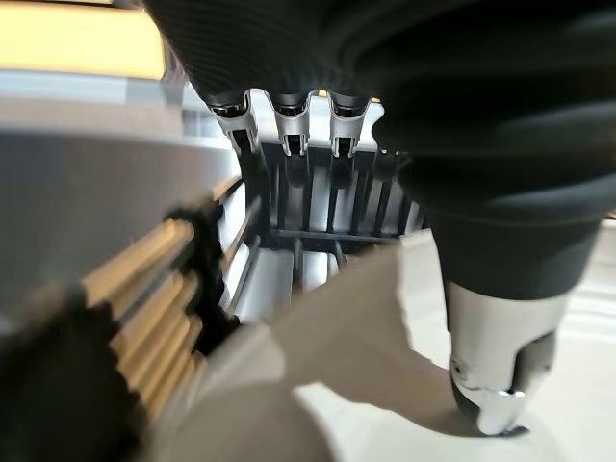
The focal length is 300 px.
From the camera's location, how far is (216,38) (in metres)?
0.062

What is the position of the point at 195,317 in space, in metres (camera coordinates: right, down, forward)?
(-0.042, 0.024, 0.105)

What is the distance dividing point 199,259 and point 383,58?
9.1cm

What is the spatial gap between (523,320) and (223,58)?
85 mm

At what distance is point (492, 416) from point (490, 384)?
0.014 meters

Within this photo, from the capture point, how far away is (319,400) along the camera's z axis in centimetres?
12.1

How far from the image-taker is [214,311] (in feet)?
0.407

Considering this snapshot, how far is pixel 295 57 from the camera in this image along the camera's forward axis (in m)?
0.061

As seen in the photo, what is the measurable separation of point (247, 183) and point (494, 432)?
0.142m

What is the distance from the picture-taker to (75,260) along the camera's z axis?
6.02 inches

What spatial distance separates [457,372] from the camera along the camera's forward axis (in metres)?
0.078

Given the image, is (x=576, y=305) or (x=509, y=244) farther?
(x=576, y=305)

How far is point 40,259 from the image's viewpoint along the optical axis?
15.3 centimetres

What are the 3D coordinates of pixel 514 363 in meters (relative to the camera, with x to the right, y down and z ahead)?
(0.046, 0.026, 0.069)

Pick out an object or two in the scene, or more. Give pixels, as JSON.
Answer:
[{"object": "dark slatted rack", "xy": [308, 206]}]

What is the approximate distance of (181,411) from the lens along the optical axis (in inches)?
4.45

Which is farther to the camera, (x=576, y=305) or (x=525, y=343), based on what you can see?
(x=576, y=305)

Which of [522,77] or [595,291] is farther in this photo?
[595,291]
